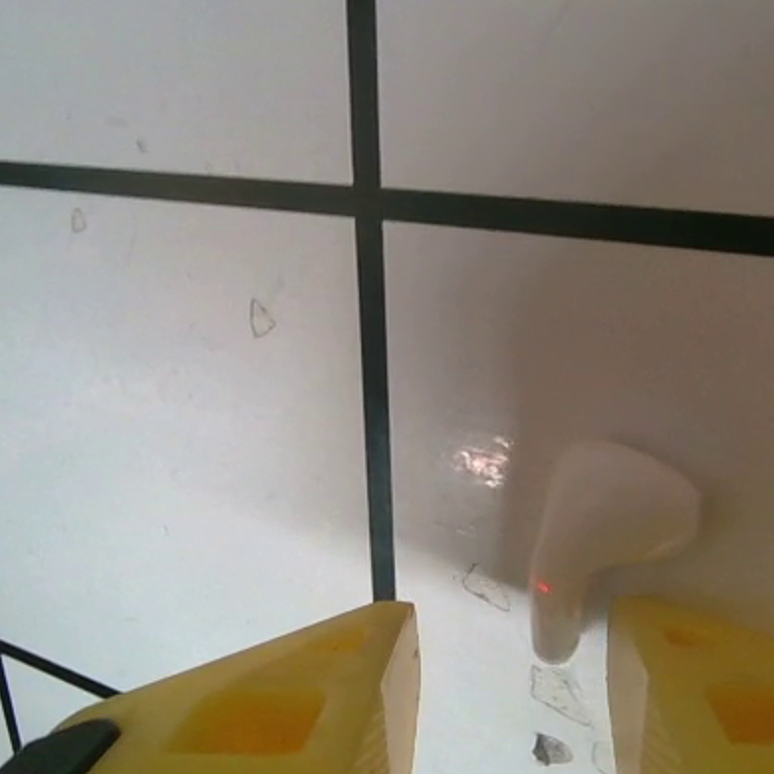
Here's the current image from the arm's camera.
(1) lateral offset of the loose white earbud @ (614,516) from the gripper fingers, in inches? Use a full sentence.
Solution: The left-right offset of the loose white earbud @ (614,516) with respect to the end effector is 0.5 in right.
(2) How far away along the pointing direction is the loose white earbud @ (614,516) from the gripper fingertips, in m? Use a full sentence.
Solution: The fingertips would come level with the loose white earbud @ (614,516) after a forward move of 0.006 m.
